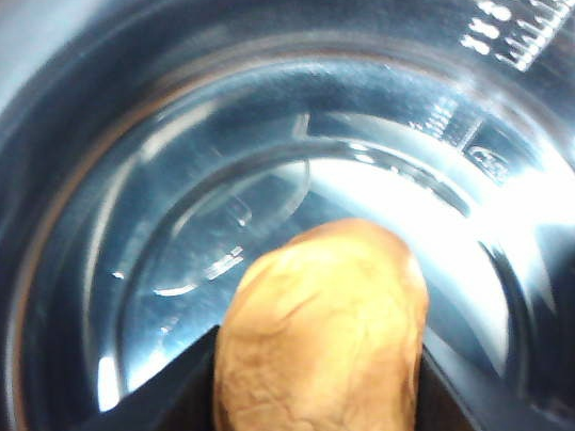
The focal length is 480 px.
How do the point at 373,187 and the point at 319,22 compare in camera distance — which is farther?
the point at 373,187

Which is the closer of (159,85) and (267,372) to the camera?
(267,372)

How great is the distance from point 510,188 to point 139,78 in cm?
11.4

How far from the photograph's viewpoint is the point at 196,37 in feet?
0.444

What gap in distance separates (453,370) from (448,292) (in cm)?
6.5

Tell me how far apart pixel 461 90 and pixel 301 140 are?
5.5 centimetres

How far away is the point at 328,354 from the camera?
9.1 cm

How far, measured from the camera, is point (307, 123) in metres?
0.163

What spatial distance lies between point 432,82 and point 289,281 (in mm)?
79

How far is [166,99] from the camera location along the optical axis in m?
0.151

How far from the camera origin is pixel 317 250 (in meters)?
0.099

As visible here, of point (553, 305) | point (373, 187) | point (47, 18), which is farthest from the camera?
point (373, 187)

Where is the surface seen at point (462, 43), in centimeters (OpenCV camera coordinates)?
(4.6, -4.5, 12.5)

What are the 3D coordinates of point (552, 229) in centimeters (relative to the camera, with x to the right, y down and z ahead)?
(7.7, 0.4, 13.8)

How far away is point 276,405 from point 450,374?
35 mm

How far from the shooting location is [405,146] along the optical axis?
0.519ft

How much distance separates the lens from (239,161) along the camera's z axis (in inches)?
6.75

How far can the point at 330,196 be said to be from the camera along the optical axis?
0.169 meters

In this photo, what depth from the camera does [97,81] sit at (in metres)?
0.136

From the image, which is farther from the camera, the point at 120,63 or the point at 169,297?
the point at 169,297

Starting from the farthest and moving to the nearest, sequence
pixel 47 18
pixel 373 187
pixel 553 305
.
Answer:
pixel 373 187 → pixel 553 305 → pixel 47 18

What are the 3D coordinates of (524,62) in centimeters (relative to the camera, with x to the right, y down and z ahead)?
(5.9, -3.8, 11.8)
